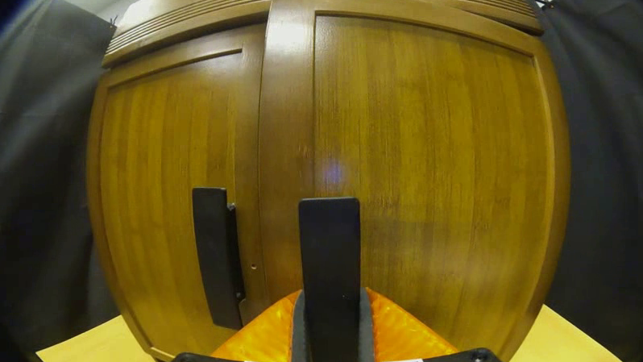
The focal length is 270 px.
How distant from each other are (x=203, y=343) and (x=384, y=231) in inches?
11.32

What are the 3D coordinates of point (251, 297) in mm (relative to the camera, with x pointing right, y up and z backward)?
(-70, -131, -226)

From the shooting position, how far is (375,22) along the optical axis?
164mm

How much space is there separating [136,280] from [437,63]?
0.418 meters

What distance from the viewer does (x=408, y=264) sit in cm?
18.0

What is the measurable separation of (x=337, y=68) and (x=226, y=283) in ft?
0.684

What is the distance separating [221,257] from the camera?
0.185 m

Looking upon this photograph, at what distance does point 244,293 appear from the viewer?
22.3cm

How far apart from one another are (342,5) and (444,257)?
242mm

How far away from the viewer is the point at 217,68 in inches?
8.42

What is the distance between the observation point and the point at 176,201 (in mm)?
224

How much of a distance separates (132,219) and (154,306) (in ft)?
0.445

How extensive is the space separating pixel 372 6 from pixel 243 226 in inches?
9.39

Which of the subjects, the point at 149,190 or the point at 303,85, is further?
the point at 149,190

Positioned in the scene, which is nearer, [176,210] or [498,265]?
[498,265]

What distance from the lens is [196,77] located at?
0.711 ft

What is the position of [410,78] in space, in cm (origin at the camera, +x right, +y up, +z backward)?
(6.6, 8.7, -17.0)

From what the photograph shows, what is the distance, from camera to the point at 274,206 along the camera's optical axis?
0.554 feet

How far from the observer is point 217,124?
216mm

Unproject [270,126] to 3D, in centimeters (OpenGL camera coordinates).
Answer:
(-3.4, 4.1, -16.6)
